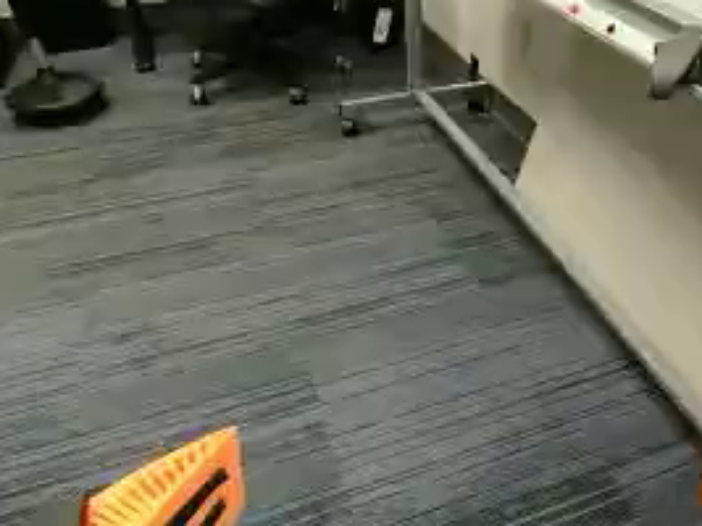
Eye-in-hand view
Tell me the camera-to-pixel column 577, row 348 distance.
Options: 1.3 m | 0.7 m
1.3 m
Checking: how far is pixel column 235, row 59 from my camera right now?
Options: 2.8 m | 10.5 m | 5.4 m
2.8 m
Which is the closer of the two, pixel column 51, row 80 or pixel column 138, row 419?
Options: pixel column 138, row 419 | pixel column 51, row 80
pixel column 138, row 419
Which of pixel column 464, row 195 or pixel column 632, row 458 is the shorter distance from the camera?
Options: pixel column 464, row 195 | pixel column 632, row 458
pixel column 632, row 458
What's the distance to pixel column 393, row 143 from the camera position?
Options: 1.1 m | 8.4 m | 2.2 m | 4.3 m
2.2 m
